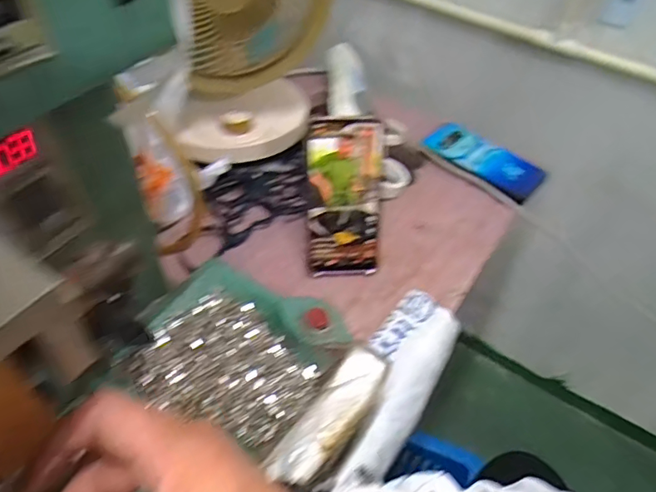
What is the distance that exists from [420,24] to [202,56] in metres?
0.48

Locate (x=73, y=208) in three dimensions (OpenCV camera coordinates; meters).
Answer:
(-0.153, -0.023, 0.309)

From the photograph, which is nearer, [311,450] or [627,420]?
[311,450]

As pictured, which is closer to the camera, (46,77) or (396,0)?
(46,77)

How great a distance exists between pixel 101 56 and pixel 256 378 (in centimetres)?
26.7

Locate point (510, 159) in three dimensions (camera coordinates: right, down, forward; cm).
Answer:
(24.6, -11.6, 70.0)

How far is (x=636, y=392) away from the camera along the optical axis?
1.20m

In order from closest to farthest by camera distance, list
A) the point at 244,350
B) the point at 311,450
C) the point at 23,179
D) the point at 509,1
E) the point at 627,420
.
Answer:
1. the point at 23,179
2. the point at 311,450
3. the point at 244,350
4. the point at 509,1
5. the point at 627,420

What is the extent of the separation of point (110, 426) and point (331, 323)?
0.26m

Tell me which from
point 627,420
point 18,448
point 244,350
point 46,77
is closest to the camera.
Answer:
point 18,448

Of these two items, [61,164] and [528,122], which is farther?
[528,122]

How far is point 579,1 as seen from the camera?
0.73 metres

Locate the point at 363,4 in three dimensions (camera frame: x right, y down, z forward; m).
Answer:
(0.063, -0.427, 0.912)

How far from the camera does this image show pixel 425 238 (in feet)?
1.97

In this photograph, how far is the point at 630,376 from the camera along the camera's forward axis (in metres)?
1.18

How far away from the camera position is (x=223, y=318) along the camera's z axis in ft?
1.44

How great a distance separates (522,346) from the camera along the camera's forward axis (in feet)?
4.21

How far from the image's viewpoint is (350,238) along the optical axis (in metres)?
0.55

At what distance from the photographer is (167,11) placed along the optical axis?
24.5cm

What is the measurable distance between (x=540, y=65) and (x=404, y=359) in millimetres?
579

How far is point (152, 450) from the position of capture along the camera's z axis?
0.20 m

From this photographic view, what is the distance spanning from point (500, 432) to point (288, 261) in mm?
1070

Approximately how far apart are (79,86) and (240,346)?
0.832ft
